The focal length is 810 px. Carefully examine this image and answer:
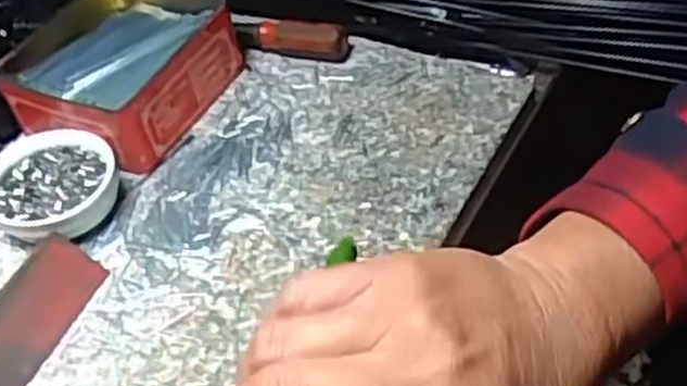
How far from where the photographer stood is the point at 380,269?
0.24 m

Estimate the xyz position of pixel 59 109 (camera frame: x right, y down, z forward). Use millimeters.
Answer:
(-161, -47, 488)

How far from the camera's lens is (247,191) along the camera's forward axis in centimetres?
48.1

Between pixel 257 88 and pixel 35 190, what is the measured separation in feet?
0.50

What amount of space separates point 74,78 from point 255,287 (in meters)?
0.19

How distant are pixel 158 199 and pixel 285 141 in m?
0.08

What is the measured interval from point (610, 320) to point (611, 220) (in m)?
0.04

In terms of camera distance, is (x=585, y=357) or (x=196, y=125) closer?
(x=585, y=357)

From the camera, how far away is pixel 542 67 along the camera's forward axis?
552 mm

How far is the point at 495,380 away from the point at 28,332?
27.3 cm

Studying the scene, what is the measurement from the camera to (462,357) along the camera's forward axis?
0.717ft

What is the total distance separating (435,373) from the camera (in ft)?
0.70

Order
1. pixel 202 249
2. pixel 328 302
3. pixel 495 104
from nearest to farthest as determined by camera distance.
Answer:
pixel 328 302 < pixel 202 249 < pixel 495 104

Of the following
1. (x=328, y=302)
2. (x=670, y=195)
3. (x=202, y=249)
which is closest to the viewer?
(x=328, y=302)

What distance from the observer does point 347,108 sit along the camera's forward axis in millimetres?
523

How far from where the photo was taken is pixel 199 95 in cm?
52.7

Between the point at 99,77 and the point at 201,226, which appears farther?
the point at 99,77

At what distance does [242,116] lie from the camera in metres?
0.53

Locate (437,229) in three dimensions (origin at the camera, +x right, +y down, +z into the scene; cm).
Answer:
(5.2, 2.0, 44.2)

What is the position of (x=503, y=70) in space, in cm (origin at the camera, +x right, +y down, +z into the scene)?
(11.1, -8.5, 56.6)

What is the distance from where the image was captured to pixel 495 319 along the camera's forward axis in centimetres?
23.7

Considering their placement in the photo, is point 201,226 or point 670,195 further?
point 201,226

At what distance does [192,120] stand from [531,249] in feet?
0.99
